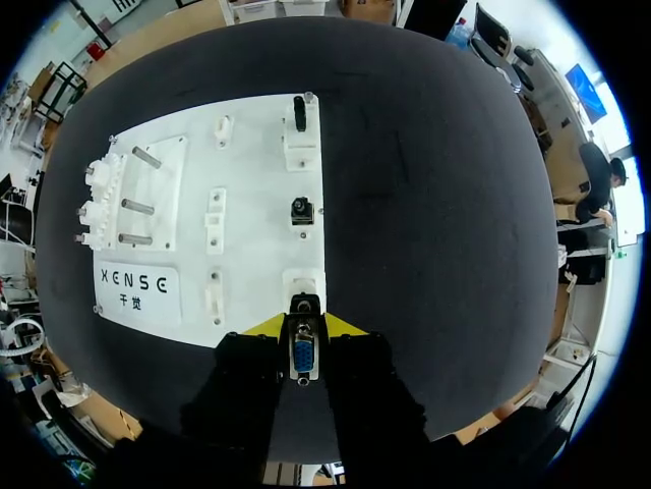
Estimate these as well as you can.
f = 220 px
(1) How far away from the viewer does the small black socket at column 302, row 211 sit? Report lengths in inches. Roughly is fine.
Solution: Roughly 6 inches from the viewpoint.
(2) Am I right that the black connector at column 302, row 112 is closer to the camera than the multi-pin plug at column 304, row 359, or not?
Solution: no
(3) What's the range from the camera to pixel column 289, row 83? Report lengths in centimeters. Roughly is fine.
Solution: Roughly 20 centimeters.
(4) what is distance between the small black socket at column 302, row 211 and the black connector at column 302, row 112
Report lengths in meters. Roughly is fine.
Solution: Somewhere around 0.08 meters.
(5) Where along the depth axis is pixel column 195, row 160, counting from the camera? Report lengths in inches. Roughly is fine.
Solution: I'd estimate 7 inches.
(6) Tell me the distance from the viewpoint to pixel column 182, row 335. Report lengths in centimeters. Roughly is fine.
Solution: Estimated at 17 centimeters.
